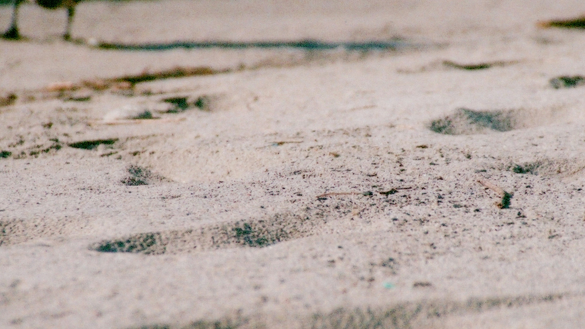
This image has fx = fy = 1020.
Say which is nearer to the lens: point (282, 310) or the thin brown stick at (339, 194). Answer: Point (282, 310) is nearer the lens.
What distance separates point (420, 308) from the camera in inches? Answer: Approximately 32.3 in.
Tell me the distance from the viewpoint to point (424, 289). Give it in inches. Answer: Somewhere near 33.3 in.
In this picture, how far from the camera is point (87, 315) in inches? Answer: Its depth is about 31.4 in.
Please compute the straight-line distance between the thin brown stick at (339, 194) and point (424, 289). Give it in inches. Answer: About 8.7 in, straight-line.
